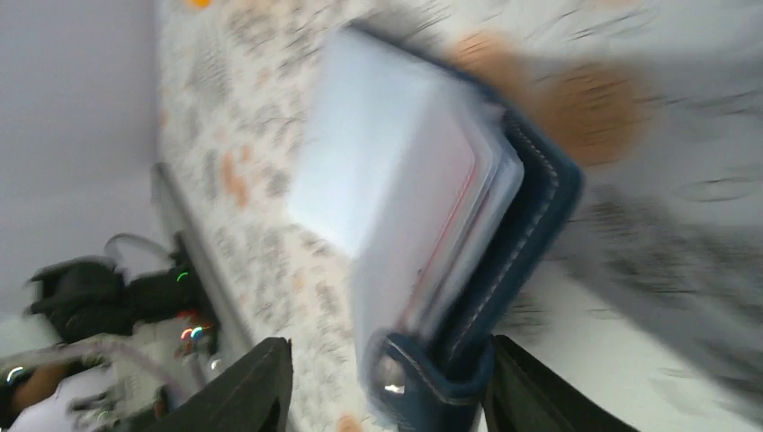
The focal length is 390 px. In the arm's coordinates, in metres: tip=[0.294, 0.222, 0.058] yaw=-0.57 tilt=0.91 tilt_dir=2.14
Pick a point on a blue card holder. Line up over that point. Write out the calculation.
Blue card holder: at (438, 384)
Spot straight below the gripper: (514, 308)
Gap right in the image ≈ 0.010 m (measured parallel to the ground, though from here the point appears left of the landing spot)
Gap up in the image ≈ -0.005 m
Image right, in the arm's axes = (cos(yaw), sin(yaw)) = (cos(-0.57), sin(-0.57)) = (0.842, -0.540)
Image up, in the arm's axes = (-sin(yaw), cos(yaw)) = (0.540, 0.842)
Move = gap right × image right + gap up × image up = 0.010 × (0.842, -0.540) + (-0.005) × (0.540, 0.842) = (0.006, -0.010) m
New position = tip + move = (0.294, 0.222) + (0.006, -0.010) = (0.300, 0.212) m
Length of the move = √(0.006² + (-0.010)²) = 0.012 m
Already lined up (within 0.02 m)? 0.012 < 0.02, so yes
